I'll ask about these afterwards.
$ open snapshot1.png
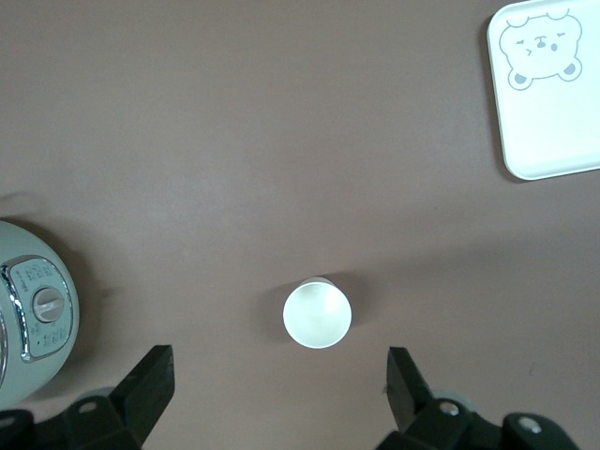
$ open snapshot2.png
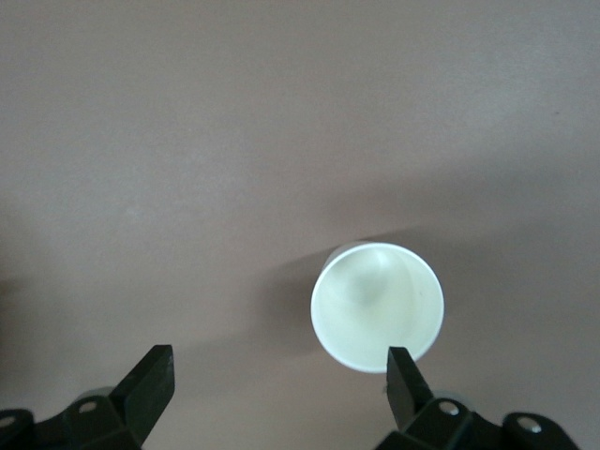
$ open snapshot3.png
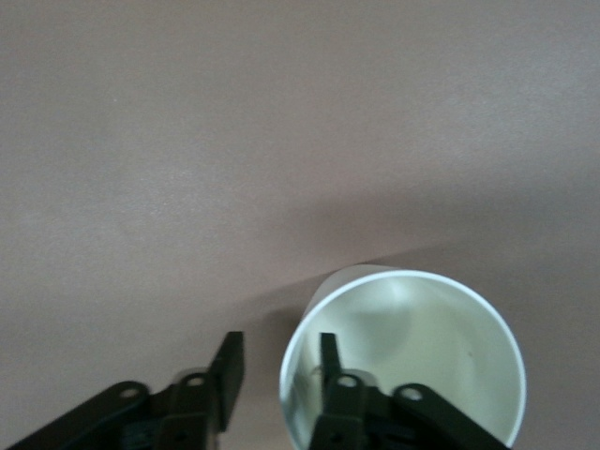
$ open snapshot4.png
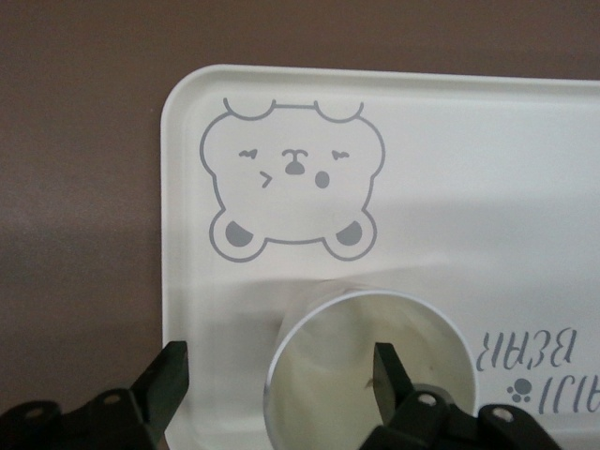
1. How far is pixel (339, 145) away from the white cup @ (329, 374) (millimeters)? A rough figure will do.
130 millimetres
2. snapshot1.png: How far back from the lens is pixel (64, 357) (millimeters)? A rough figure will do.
467 millimetres
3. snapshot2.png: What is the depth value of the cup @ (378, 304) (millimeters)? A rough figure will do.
290 millimetres
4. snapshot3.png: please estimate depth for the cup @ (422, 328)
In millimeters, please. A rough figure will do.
185 millimetres
